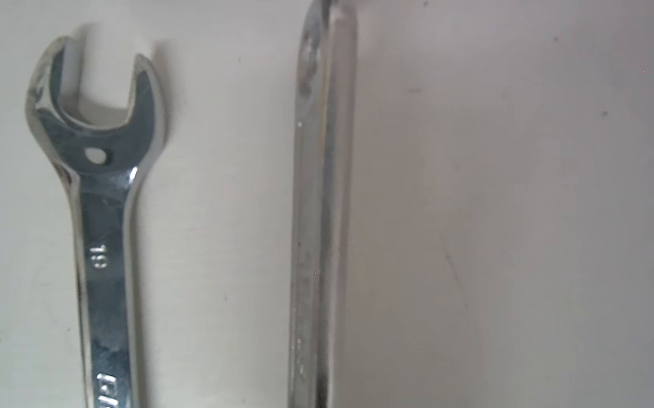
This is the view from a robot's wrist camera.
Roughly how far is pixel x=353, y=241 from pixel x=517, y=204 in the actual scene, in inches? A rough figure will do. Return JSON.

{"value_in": 2}

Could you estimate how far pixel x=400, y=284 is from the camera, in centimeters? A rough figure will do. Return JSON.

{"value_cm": 11}

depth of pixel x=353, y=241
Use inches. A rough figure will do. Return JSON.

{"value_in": 4}

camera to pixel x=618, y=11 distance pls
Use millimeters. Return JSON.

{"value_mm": 109}

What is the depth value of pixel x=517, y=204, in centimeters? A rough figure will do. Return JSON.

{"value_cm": 11}

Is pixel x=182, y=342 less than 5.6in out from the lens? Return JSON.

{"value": true}

